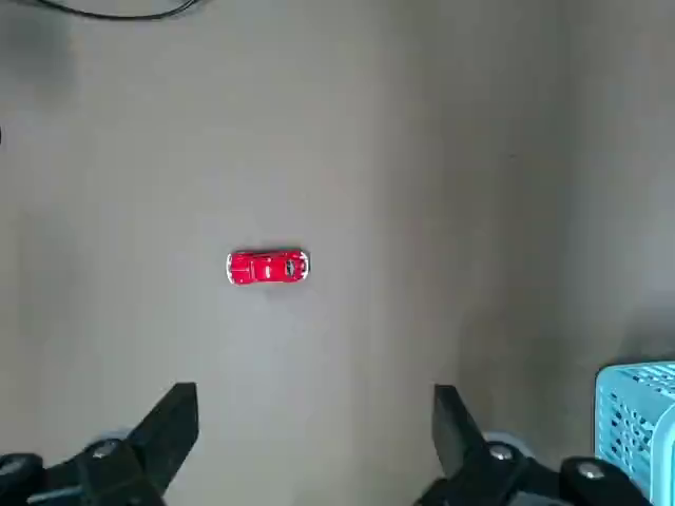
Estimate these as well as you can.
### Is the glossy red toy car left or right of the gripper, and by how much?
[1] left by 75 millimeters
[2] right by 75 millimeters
1

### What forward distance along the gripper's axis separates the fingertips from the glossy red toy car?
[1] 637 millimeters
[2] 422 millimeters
2

